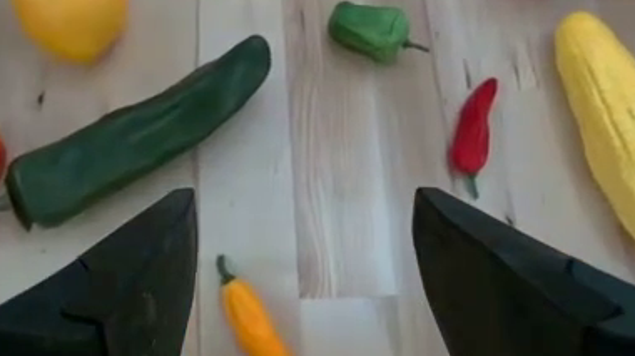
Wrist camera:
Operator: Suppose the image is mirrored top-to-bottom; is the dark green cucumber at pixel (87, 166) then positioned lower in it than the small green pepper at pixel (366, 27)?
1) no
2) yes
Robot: 1
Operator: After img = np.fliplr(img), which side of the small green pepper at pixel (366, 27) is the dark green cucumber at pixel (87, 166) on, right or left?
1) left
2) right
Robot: 2
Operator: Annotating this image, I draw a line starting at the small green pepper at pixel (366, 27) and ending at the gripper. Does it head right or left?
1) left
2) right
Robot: 1
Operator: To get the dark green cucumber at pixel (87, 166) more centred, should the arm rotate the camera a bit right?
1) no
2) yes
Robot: 1
